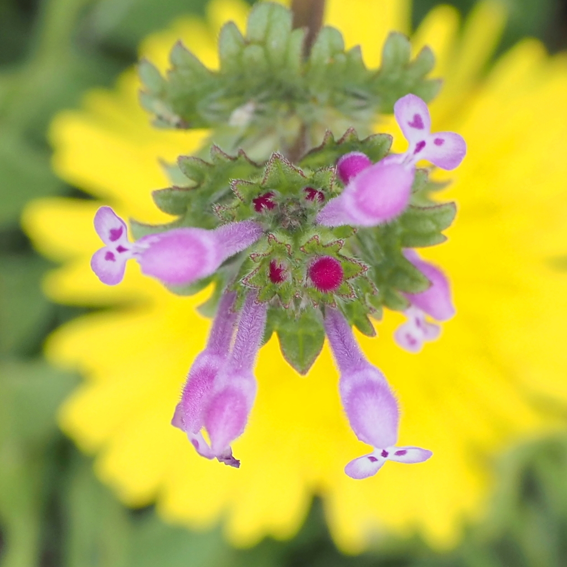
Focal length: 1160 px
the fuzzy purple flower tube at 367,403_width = 3mm
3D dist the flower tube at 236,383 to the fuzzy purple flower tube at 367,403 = 9mm
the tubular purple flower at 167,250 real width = 3mm
